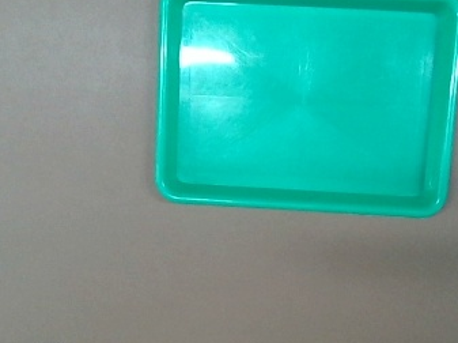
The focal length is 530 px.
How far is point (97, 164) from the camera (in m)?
0.642
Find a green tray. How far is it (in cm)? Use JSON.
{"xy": [309, 94], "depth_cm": 61.7}
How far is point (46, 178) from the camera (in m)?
0.647
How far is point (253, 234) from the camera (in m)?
0.646
